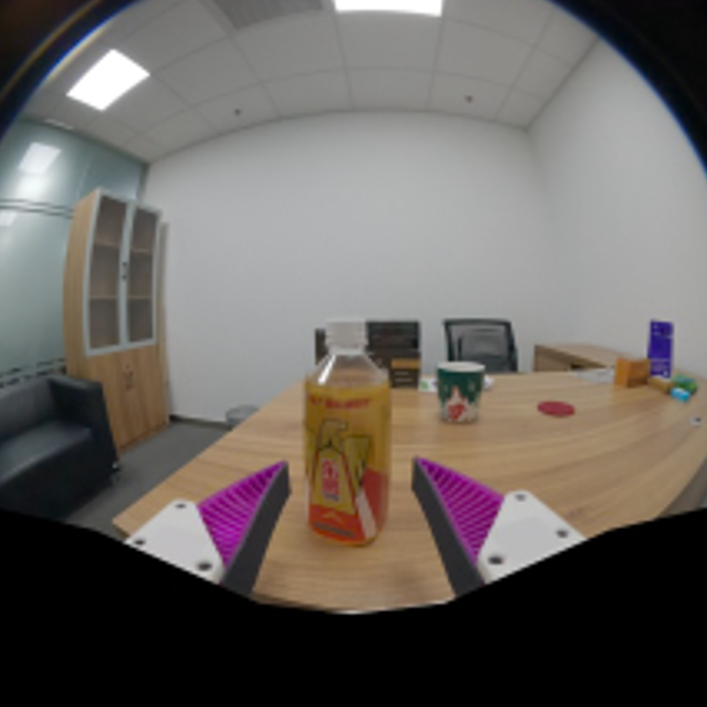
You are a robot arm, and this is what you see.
[request] Estimate the distance between the camera and the point at column 170, row 469. (in mm) Just the number.
[reply] 1349
[request] What is the depth value of the bottle near column 346, row 453 in mm? Just the number.
[reply] 191
[request] Is the point at column 439, row 234 farther from the camera than the point at column 486, row 380?
[reply] Yes.
[request] how far away is the point at column 227, row 443 from the camera in this shot
(in mm) Just the number.
[reply] 395
[request] In this picture, how far from the camera is the point at column 502, row 539 in mm? Just the number.
[reply] 65
